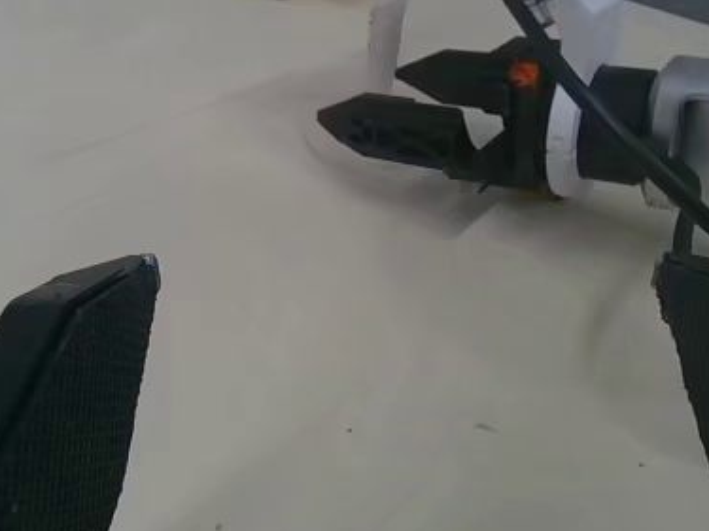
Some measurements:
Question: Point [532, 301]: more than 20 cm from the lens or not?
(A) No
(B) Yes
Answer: B

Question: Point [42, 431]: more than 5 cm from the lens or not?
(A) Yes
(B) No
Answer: A

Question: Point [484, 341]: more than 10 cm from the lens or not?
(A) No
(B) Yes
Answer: B

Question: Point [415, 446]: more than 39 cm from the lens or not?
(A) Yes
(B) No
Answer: B

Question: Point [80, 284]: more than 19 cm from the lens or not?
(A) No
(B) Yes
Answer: A

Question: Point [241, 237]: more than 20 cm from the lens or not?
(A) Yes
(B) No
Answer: A

